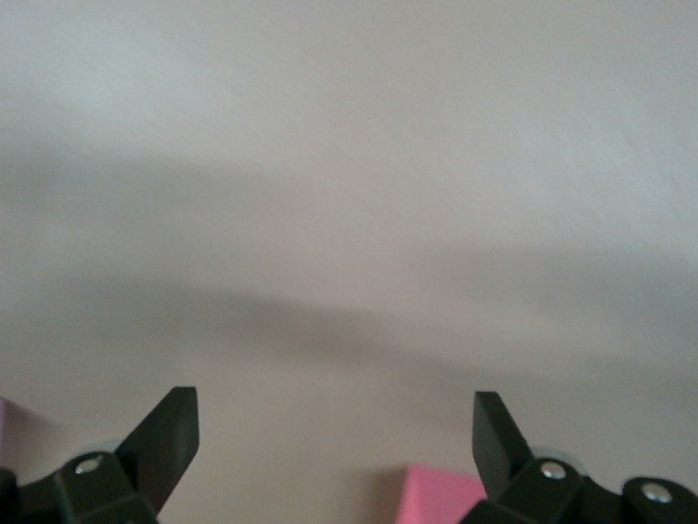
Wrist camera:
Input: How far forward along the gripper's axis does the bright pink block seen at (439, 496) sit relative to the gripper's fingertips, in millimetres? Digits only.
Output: 76
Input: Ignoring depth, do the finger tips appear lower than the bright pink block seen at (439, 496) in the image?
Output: no
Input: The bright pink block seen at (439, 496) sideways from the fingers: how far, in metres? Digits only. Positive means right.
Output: +0.049
